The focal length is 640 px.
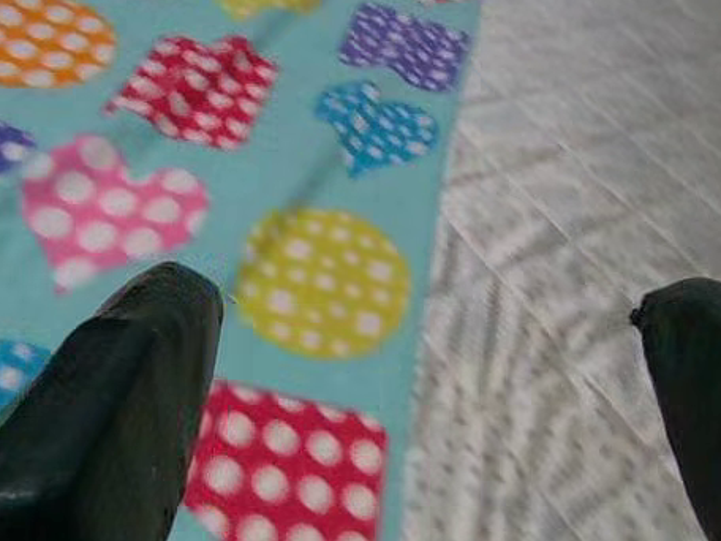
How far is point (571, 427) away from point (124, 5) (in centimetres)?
38.3

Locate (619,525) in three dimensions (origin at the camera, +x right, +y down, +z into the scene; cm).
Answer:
(11.7, 11.6, 28.6)

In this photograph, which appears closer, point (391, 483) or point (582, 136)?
point (391, 483)

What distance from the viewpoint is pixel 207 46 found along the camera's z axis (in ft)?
1.399

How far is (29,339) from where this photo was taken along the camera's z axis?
27.6 cm

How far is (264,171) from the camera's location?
367 millimetres

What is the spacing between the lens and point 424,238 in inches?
14.42

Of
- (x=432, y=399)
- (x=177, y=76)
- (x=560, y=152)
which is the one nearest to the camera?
(x=432, y=399)

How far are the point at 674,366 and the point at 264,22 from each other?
0.428m

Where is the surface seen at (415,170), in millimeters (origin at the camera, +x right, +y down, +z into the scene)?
(35, -62, 401)

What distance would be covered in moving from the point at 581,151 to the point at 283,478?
0.326 metres

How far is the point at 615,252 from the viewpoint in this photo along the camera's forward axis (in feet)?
1.319

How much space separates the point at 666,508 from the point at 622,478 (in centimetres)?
2.4

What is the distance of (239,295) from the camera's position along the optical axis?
1.028 ft

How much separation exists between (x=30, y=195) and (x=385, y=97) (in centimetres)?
22.9

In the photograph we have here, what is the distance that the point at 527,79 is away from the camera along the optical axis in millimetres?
505

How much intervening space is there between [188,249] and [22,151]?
0.103 metres

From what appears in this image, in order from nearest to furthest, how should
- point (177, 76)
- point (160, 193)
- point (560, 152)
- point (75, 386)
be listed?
point (75, 386) < point (160, 193) < point (177, 76) < point (560, 152)

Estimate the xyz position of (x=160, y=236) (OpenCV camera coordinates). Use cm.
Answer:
(-9.9, -1.7, 32.3)

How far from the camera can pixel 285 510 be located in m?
0.256

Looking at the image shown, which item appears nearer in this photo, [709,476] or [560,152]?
[709,476]

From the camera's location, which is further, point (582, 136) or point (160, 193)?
point (582, 136)

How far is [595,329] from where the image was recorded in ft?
1.170
